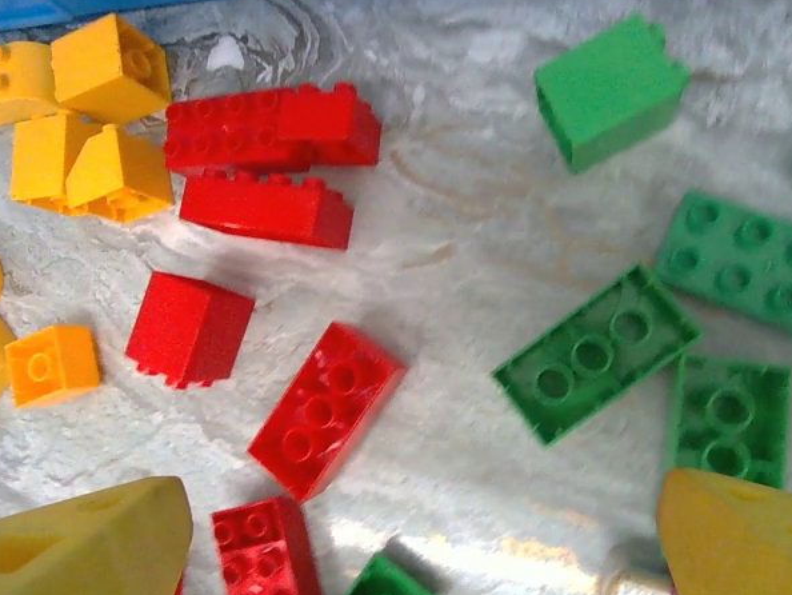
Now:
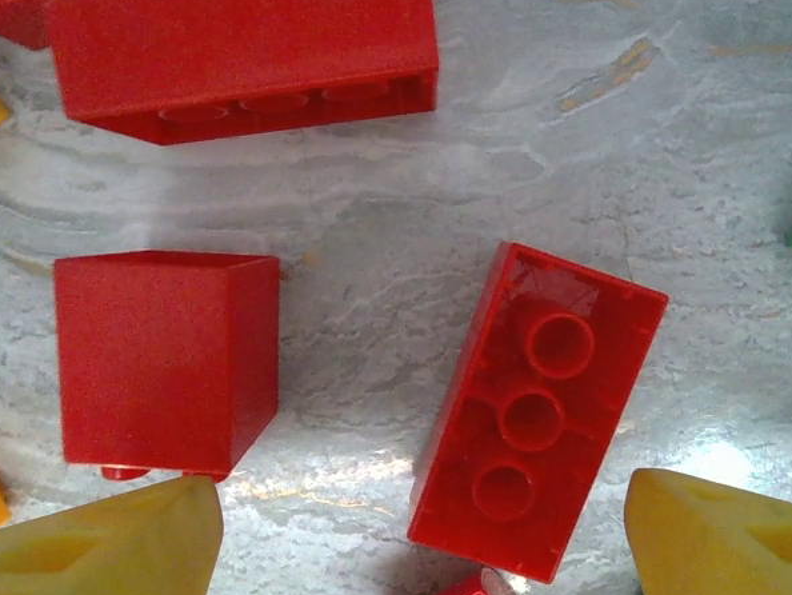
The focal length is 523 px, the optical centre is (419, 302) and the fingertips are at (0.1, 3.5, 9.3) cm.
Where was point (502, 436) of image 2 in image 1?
[302, 417]
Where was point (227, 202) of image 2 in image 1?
[243, 268]
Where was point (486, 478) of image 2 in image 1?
[289, 436]
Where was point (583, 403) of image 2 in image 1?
[345, 411]
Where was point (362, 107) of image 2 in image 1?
[307, 240]
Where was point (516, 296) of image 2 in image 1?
[329, 348]
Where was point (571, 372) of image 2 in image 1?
[340, 392]
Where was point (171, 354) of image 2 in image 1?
[179, 325]
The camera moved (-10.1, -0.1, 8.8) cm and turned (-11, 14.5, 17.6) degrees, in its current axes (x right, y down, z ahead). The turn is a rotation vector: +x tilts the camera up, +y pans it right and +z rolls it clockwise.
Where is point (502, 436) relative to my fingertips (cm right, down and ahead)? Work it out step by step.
Match in image 1: (302, 417)
Lens distortion: small
Corrected for the turn = (302, 417) rotated by (11, -14.5, -17.6) degrees = (188, 373)
Disparity in x = 188 - 502 = -314 px
Pixels from centre = 188 - 419 = -231 px
Depth = (focal length × move right - pixels from centre × move ahead) / disparity = (523 × (-10.1) - (-231) × 8.8) / (-314) = (-5282.3 - (-2032.8)) / (-314) = -3249.5 / (-314) = 10.3 cm
Right of the camera = (x - centre x) × depth / focal length = (502 - 419) × 10.3 / 523 = 1.6 cm
Down from the camera = (y - centre y) × depth / focal length = (436 - 302) × 10.3 / 523 = 2.6 cm
Offset = (right, down, depth) - fingertips = (1.6, 2.6, 10.3) - (0.1, 3.5, 9.3) = (1.5, -0.9, 1.0) cm
Between the fingers? maybe
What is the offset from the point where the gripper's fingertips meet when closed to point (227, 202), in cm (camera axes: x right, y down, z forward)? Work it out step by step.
Match in image 1: (243, 268)
Lens distortion: small
Corrected for the turn = (243, 268) rotated by (11, -14.5, -17.6) degrees = (54, 241)
Disparity in x = 54 - 227 = -173 px
Pixels from centre = 54 - 419 = -365 px
Depth = (focal length × move right - pixels from centre × move ahead) / disparity = (523 × (-10.1) - (-365) × 8.8) / (-173) = (-5282.3 - (-3212)) / (-173) = -2070.3 / (-173) = 12.0 cm
Right of the camera = (x - centre x) × depth / focal length = (227 - 419) × 12.0 / 523 = -4.4 cm
Down from the camera = (y - centre y) × depth / focal length = (202 - 302) × 12.0 / 523 = -2.3 cm
Offset = (right, down, depth) - fingertips = (-4.4, -2.3, 12.0) - (0.1, 3.5, 9.3) = (-4.5, -5.8, 2.7) cm
Between the fingers? no
